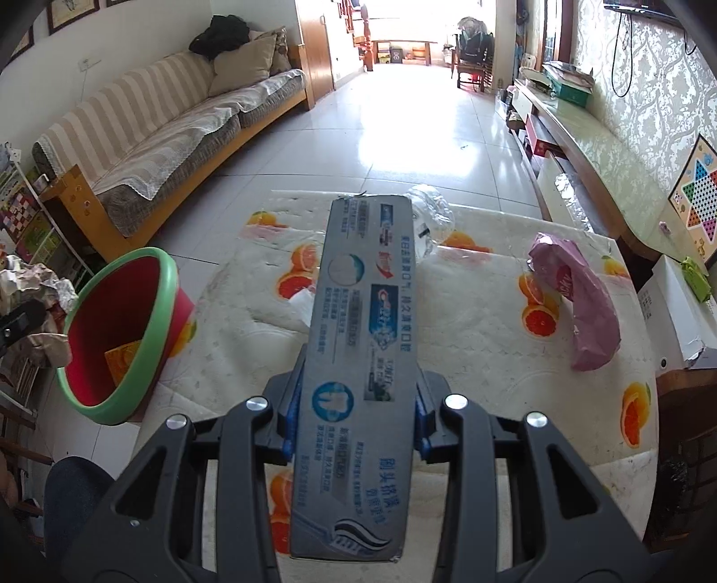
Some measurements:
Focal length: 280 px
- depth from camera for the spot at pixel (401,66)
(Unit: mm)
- 3168 mm.
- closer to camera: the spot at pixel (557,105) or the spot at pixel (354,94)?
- The spot at pixel (557,105).
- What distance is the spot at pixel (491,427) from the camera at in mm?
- 66 mm.
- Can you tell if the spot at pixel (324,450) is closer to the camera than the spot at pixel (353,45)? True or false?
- True.
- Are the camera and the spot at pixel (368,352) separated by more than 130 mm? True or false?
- False.
